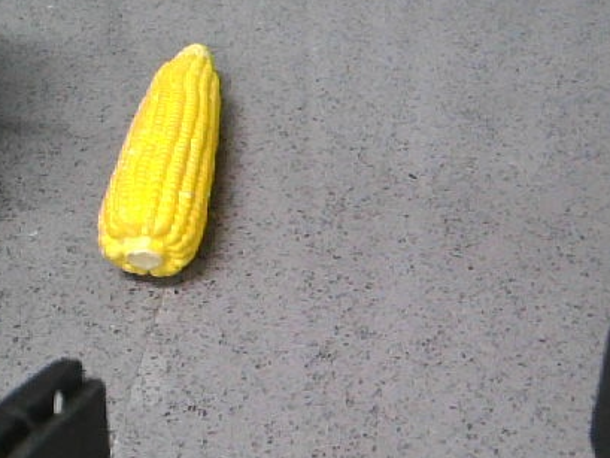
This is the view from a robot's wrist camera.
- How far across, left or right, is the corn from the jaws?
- left 9.0cm
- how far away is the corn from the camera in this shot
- 34.8cm
